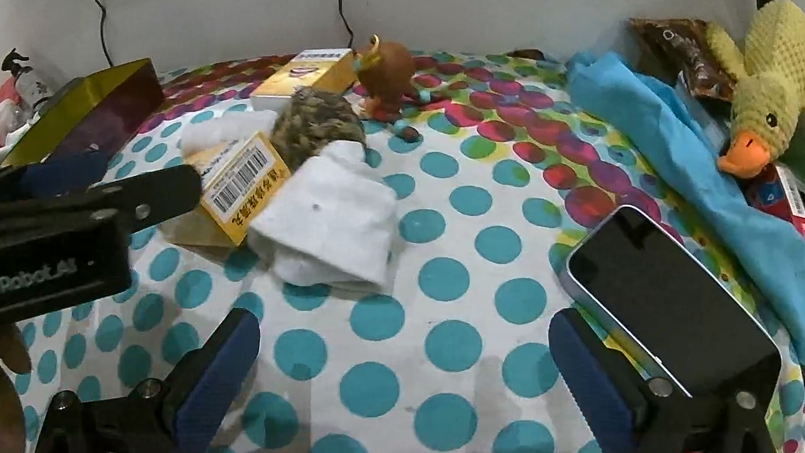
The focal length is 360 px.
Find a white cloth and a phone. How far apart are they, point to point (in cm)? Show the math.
White cloth: at (329, 222), depth ~ 14.5 cm
Phone: at (641, 286), depth ~ 14.4 cm
Gap across the image ~ 15.1 cm
Depth gap = 14.5 - 14.4 = 0.1 cm
Total distance = sqrt(gap across the image**2 + depth gap**2) = sqrt(15.1**2 + 0.1**2) = 15.1 cm
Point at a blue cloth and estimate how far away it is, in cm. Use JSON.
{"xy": [606, 89], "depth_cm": 23.1}
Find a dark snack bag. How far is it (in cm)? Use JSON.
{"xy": [677, 44], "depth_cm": 22.8}
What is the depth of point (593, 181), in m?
0.208
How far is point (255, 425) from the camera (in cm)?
12.0
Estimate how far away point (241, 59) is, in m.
0.374
